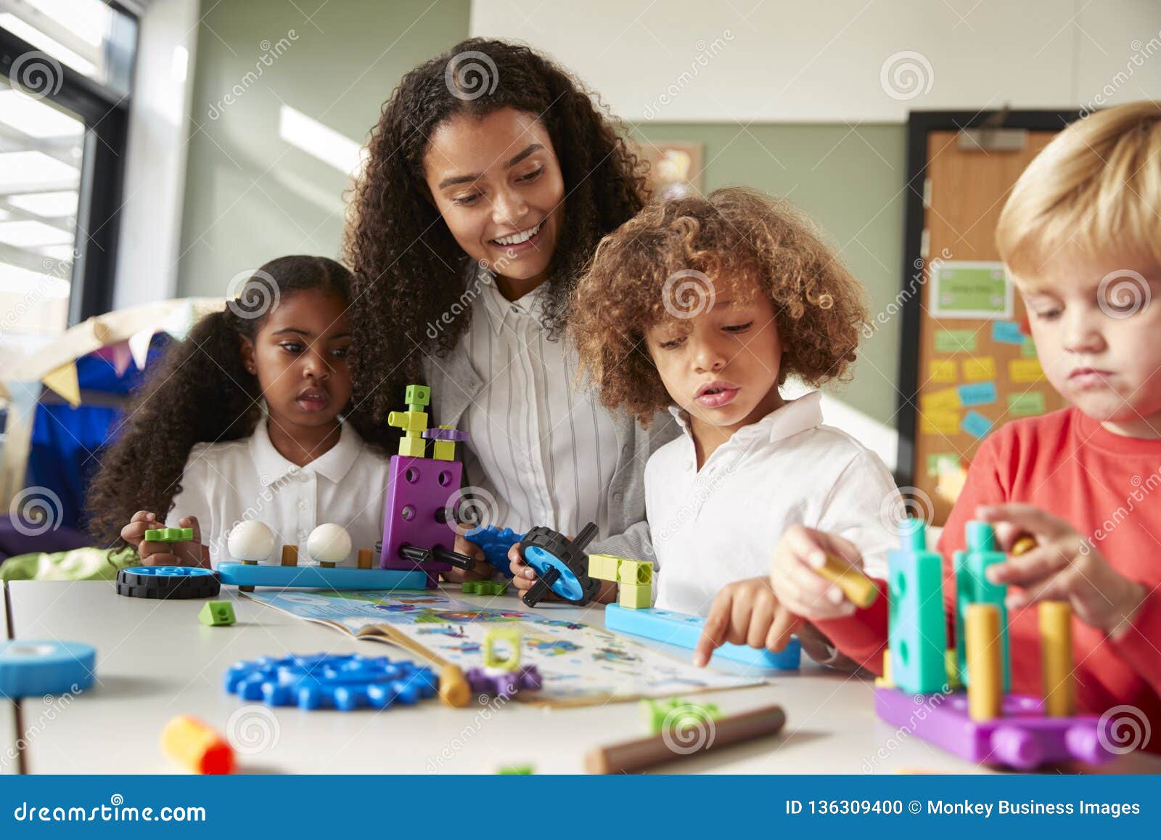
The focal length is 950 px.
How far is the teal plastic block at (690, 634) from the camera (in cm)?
88.4
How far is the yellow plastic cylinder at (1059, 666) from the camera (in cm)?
55.0
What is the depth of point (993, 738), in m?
0.532
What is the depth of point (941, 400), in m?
3.057
